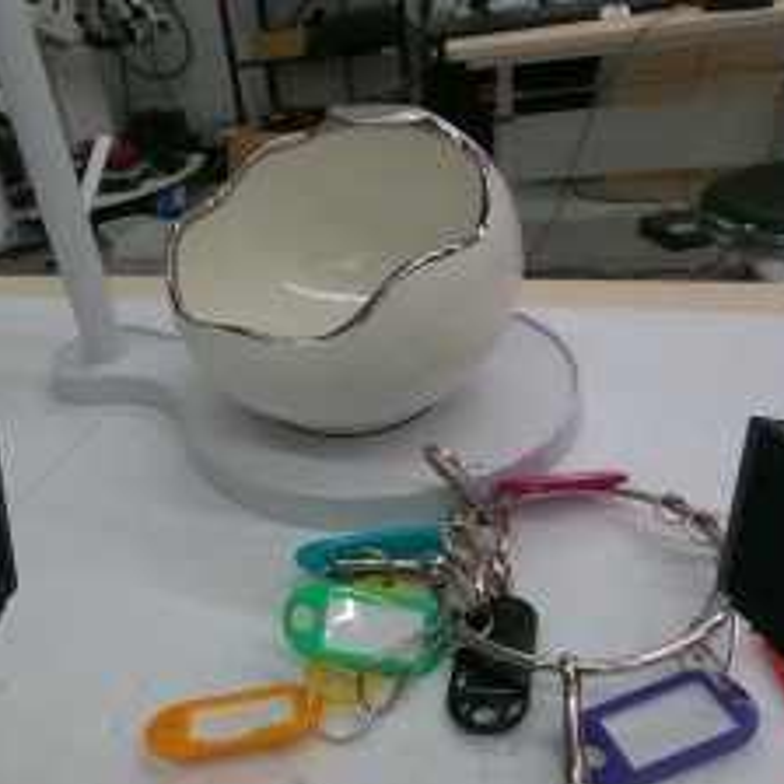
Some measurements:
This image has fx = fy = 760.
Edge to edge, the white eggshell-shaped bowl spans 12.4 cm.
